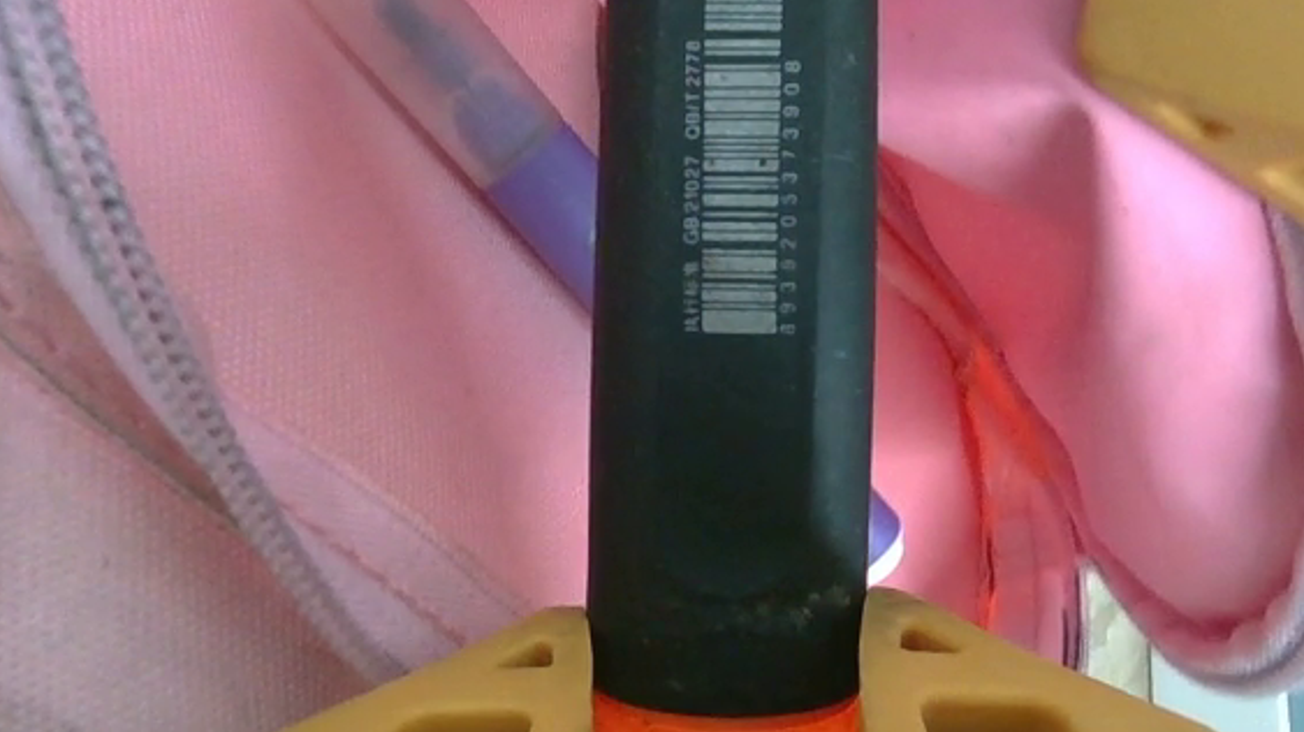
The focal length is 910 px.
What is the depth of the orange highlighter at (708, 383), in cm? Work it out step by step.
Actual size ≈ 2.6 cm
Edge pixels: (594, 381), (870, 387)
Apparent size = √((870 − 594)² + (387 − 381)²) = 276 px
Depth = focal length × actual size ÷ apparent size = 910 × 2.6 ÷ 276 = 8.6 cm
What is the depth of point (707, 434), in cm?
8.2
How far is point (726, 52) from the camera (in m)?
0.08
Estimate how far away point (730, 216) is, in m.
0.08
